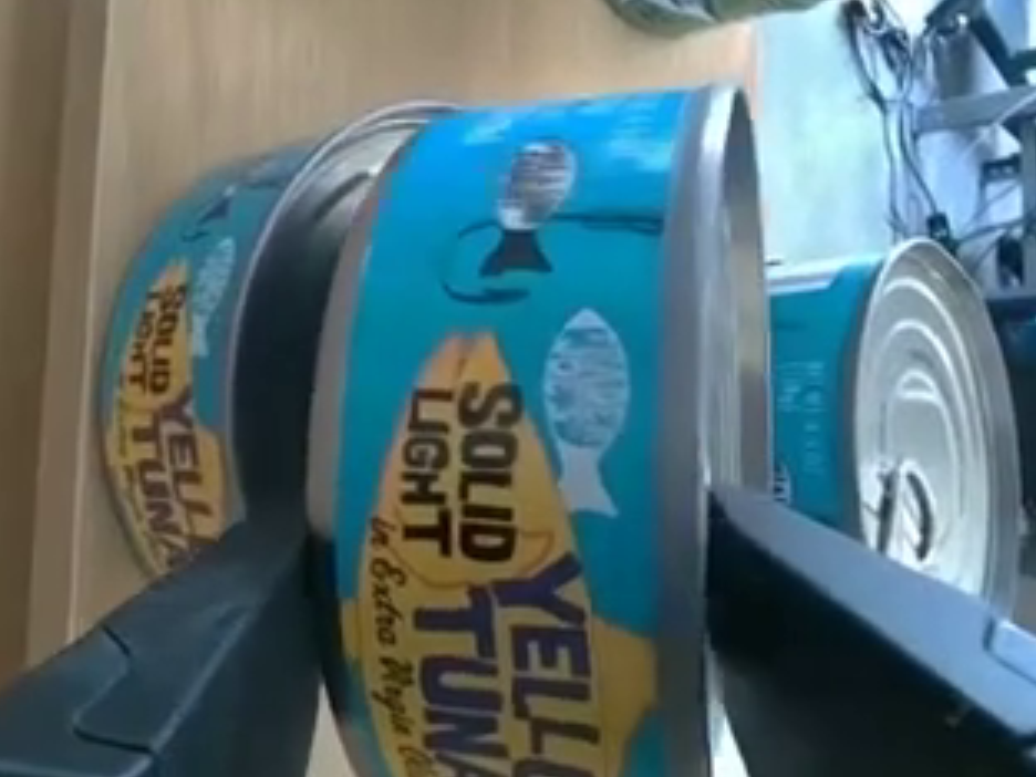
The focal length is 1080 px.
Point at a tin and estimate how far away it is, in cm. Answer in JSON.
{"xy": [217, 310], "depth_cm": 13.2}
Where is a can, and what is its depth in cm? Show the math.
Location: (542, 360)
Endpoints: (310, 493), (705, 493)
Apparent size = 705 - 310 = 395 px
Physical size ~ 3.3 cm
Distance = focal length * physical size / apparent size = 1080 * 3.3 / 395 = 9.0 cm
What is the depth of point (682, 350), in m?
0.083
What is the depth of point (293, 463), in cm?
12.6
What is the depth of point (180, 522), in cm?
13.7
